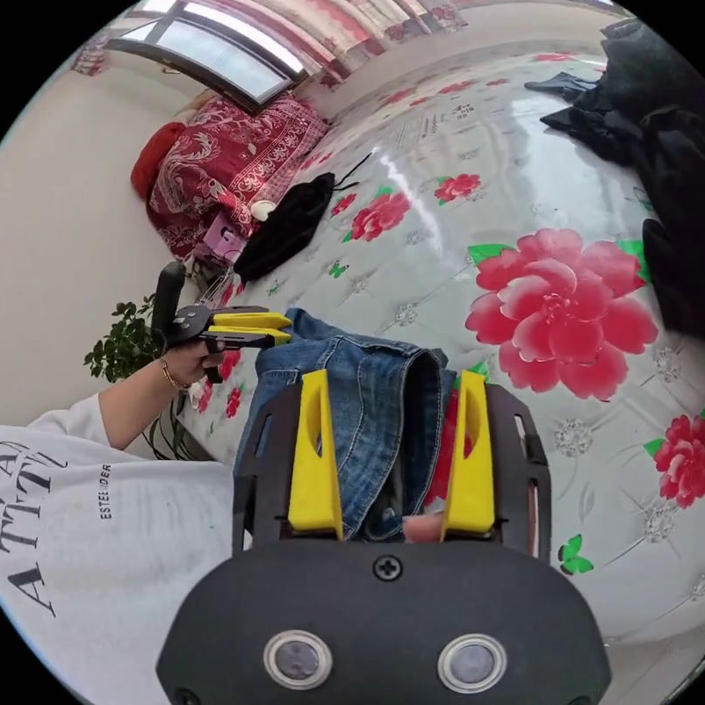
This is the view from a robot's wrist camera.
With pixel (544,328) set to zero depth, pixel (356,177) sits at 0.471 m.
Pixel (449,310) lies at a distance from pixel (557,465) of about 0.230 m.
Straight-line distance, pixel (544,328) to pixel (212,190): 1.445 m.
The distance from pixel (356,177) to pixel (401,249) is 0.472 m.
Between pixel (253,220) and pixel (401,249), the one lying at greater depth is pixel (253,220).
